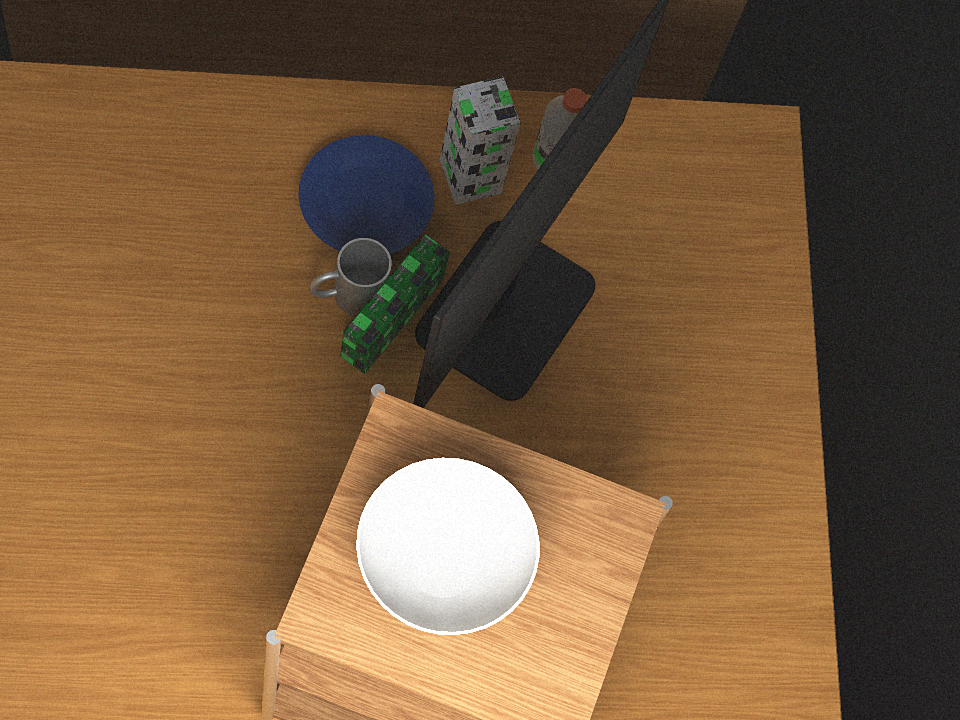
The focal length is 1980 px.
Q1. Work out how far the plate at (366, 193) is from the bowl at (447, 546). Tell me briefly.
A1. Best guess: 0.72 meters.

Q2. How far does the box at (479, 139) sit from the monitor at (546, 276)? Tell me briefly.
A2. Looks like 0.23 meters.

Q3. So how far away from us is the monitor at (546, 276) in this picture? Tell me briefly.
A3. Maybe 2.64 meters.

